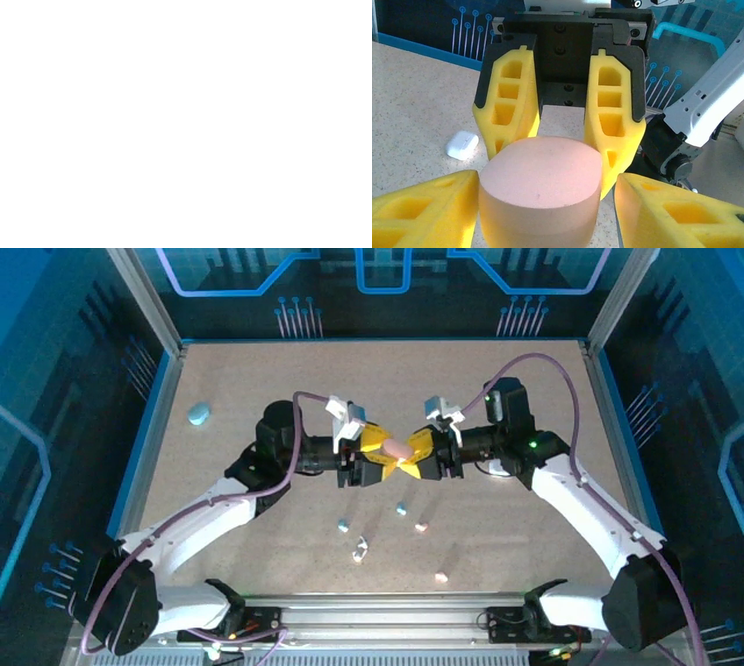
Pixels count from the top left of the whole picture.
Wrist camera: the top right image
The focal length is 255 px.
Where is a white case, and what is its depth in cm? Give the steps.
Location: (462, 145)
Edges: (456, 159), (466, 131)
Apparent size = sqrt((466 - 456)**2 + (159 - 131)**2) = 30 px
True size ~ 5.4 cm
Distance = focal length * true size / apparent size = 255 * 5.4 / 30 = 45.9 cm
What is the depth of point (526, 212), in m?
0.065
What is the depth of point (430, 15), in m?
0.701
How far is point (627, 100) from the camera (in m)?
0.112
